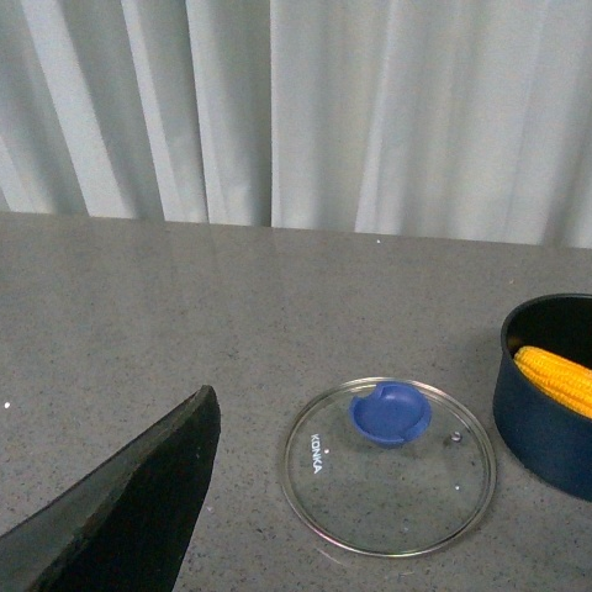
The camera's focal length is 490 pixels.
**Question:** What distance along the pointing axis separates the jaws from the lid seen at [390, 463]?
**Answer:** 7.6 inches

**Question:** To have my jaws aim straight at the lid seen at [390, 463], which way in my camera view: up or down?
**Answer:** Down

